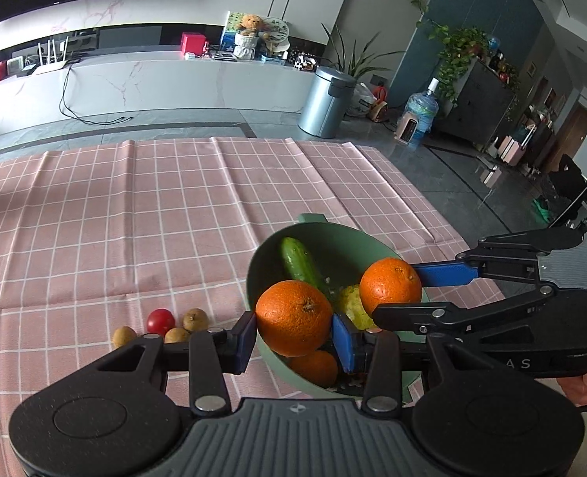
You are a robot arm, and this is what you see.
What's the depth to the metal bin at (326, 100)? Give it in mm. 1482 mm
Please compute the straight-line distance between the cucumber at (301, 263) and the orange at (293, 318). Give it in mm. 143 mm
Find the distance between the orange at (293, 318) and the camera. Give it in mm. 138 mm
